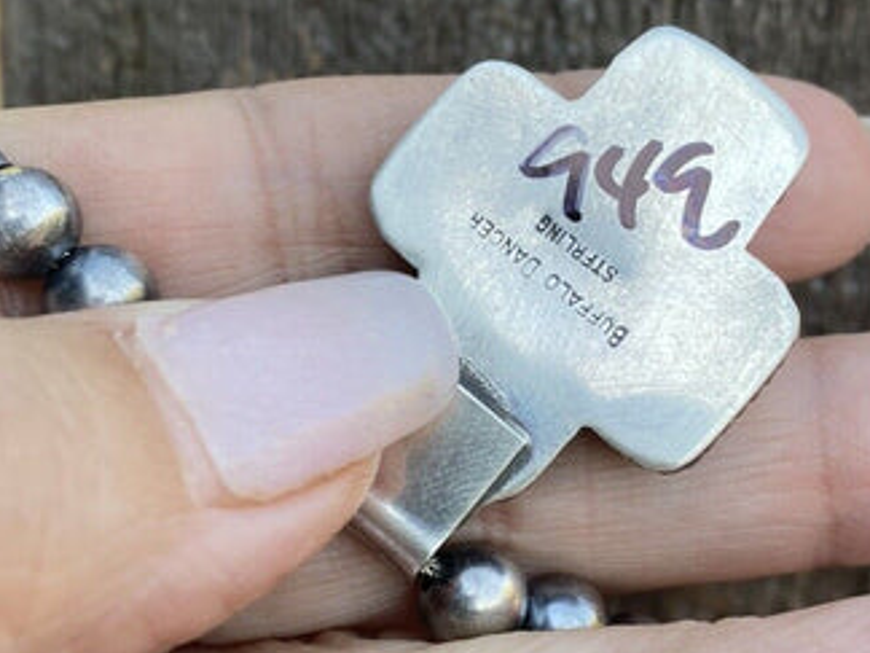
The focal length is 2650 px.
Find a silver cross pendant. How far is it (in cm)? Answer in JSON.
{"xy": [584, 270], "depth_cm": 18.2}
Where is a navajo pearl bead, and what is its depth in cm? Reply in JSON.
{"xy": [20, 221], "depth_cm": 18.0}
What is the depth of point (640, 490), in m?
0.185
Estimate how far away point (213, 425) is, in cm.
15.6
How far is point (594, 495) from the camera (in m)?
0.186
